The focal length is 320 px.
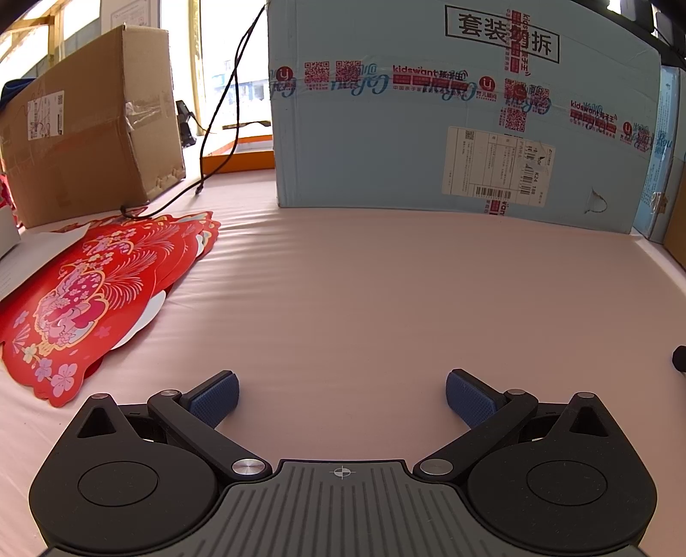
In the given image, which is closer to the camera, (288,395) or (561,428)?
(561,428)

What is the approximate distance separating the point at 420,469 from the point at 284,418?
8.8 cm

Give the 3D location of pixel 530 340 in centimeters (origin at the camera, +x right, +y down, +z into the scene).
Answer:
(11.4, 2.7, 17.1)

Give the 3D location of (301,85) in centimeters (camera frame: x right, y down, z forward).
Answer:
(-4.0, -20.1, 25.5)

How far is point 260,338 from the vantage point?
178 mm

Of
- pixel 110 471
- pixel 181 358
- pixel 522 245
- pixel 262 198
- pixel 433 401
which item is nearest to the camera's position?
pixel 110 471

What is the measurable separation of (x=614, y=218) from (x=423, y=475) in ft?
1.408

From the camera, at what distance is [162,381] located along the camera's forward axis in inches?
5.88

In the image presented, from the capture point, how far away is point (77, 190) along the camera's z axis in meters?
0.379

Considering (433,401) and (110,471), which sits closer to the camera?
(110,471)

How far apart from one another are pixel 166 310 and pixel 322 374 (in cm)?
12.2

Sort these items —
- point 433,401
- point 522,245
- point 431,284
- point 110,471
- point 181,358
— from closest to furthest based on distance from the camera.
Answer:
point 110,471
point 433,401
point 181,358
point 431,284
point 522,245

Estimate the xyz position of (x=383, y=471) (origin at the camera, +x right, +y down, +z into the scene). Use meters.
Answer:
(0.008, 0.037, 0.061)

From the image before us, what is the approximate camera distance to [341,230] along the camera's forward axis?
287 millimetres

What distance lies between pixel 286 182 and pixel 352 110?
0.335 feet

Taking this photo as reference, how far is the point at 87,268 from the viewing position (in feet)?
0.791

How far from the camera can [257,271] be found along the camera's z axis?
235 millimetres

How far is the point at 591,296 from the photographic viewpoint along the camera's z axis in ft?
0.668

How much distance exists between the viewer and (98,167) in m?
0.362

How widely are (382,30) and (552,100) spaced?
0.185 m

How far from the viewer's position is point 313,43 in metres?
0.229

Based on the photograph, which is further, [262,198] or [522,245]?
[262,198]

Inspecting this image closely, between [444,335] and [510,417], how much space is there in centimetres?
10.3
